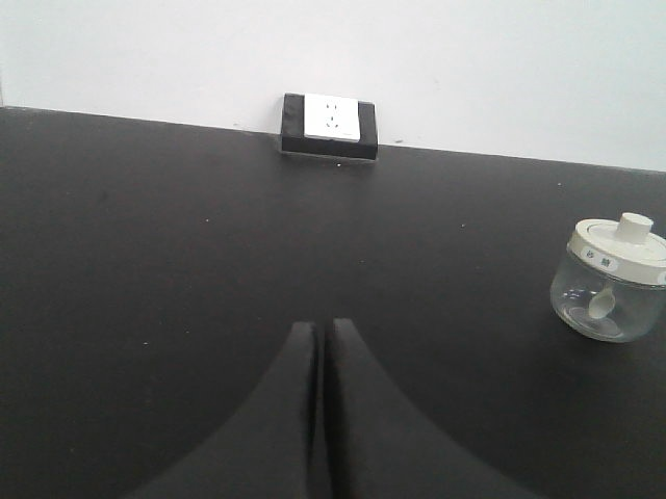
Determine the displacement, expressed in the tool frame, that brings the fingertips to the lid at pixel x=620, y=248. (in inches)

It's 9.2 inches to the right, 3.6 inches down and 10.2 inches forward.

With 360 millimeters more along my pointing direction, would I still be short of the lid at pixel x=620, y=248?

nope

